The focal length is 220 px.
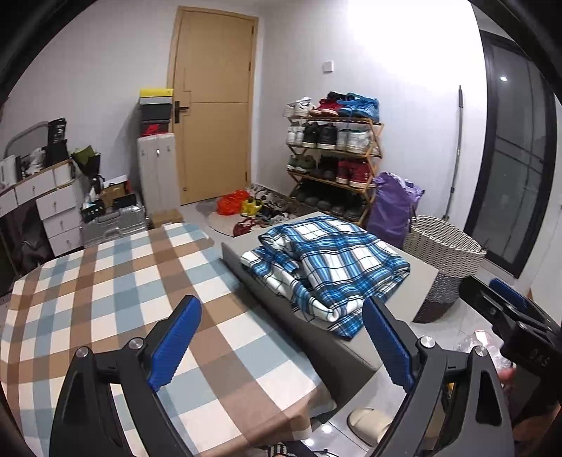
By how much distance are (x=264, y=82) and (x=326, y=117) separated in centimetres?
106.5

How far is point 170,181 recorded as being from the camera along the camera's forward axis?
1.301 meters

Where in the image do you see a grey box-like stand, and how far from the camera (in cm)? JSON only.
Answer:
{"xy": [418, 278], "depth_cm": 36.0}

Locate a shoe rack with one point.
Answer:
(334, 155)

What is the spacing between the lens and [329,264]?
12.21 inches

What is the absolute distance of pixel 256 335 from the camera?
29.2 centimetres

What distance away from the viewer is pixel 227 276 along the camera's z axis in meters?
0.406

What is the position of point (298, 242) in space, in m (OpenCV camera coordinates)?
(0.025, 0.001, 0.325)

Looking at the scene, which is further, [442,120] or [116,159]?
[116,159]

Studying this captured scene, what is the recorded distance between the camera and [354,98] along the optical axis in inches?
44.10

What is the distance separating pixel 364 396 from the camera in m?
0.513

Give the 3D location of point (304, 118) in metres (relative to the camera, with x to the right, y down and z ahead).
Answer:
(0.156, -0.853, 1.331)

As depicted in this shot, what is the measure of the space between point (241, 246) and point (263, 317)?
0.481 ft

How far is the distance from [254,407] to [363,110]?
1.319m

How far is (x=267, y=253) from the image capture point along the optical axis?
1.108 feet

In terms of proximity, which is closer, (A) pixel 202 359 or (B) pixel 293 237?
(A) pixel 202 359

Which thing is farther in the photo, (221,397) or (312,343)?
(312,343)

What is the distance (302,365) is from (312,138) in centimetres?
135.7

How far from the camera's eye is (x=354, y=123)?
1.136 meters
